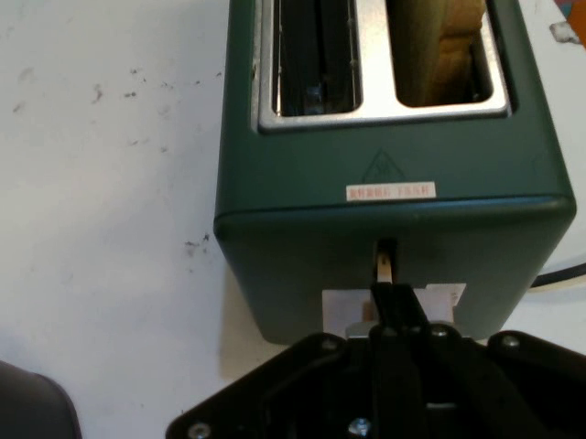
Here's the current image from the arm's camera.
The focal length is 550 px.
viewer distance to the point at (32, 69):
47.8 centimetres
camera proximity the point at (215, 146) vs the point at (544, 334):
the point at (544, 334)
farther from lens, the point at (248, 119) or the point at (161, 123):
the point at (161, 123)
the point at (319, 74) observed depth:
33.6 centimetres
